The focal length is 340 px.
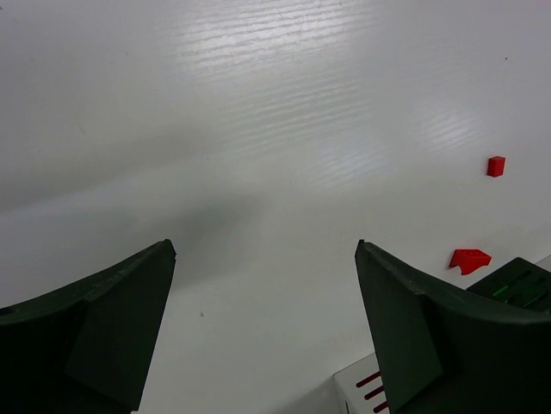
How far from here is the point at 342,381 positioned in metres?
0.309

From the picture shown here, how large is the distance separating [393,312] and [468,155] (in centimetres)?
22.3

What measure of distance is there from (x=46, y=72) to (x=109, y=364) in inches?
5.34

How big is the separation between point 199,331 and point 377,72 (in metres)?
0.214

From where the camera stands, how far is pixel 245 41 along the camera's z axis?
0.593 ft

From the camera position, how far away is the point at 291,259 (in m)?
0.247

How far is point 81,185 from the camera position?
17.7cm

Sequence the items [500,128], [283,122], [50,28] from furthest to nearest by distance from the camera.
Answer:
1. [500,128]
2. [283,122]
3. [50,28]

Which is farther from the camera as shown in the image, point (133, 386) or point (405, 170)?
point (405, 170)

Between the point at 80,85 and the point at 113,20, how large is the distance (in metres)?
0.034

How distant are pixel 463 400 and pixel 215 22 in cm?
18.4

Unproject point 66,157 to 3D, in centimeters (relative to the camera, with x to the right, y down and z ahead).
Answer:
(-10.8, -2.5, 17.0)

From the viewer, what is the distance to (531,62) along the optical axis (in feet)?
0.860

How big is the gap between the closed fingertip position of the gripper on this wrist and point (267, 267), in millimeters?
95

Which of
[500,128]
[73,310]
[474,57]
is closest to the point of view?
[73,310]

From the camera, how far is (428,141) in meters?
0.253

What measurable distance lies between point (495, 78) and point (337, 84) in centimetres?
13.9

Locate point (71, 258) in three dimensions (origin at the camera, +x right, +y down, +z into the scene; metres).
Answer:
(-0.117, 0.029, 0.189)

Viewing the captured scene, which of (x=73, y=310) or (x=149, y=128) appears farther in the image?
(x=149, y=128)

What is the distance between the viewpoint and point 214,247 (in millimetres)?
220

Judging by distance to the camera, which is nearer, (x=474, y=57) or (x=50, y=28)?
(x=50, y=28)

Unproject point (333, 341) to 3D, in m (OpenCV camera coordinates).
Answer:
(0.049, 0.120, 0.299)

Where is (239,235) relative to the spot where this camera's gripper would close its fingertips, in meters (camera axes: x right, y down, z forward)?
(-0.019, 0.000, 0.074)

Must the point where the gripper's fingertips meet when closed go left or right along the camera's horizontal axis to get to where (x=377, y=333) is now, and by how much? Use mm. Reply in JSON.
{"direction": "right", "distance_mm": 42}

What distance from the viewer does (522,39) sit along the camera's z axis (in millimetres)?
250

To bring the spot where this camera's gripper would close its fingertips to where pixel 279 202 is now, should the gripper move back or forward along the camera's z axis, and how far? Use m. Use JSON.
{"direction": "forward", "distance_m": 0.076}

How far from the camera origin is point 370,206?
256mm
